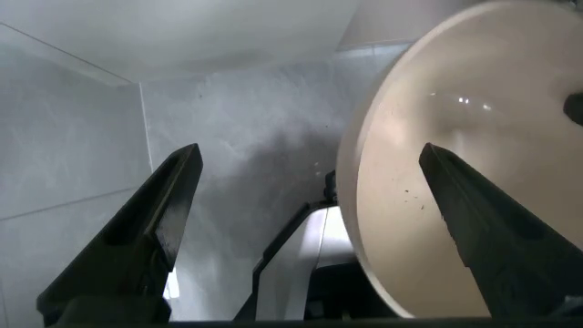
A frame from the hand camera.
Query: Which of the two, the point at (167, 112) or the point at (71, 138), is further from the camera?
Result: the point at (167, 112)
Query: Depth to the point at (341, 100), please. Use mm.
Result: 714 mm
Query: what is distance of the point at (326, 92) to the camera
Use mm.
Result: 712 mm
